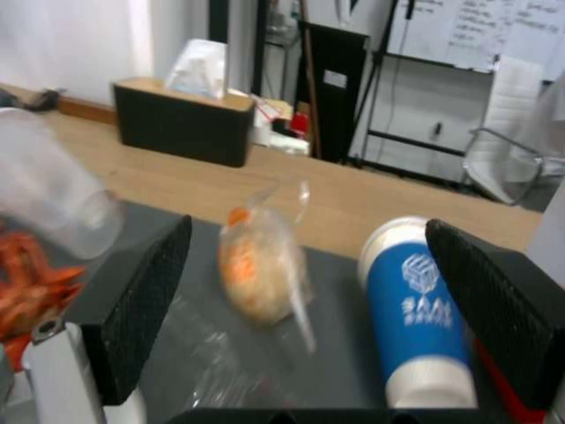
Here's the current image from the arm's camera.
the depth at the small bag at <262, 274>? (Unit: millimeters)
Roughly 252 mm.
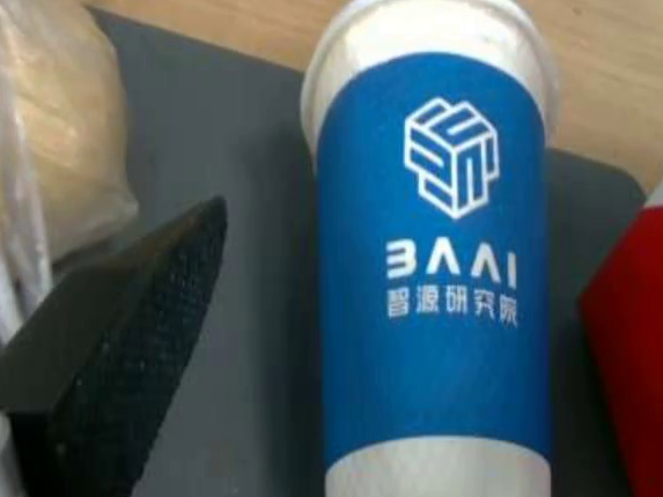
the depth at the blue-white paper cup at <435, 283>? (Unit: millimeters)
Roughly 137 mm.
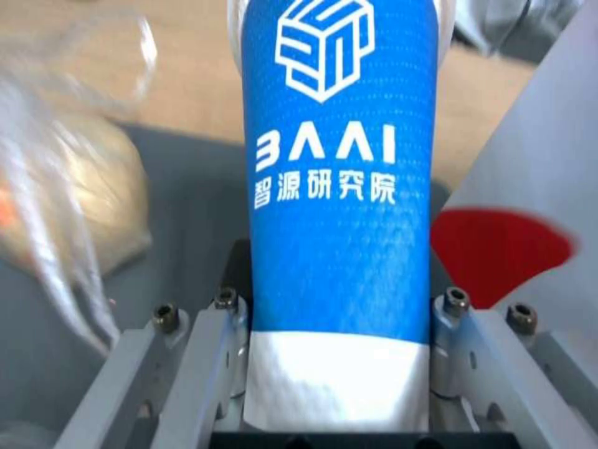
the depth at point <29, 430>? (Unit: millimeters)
Roughly 138 mm.
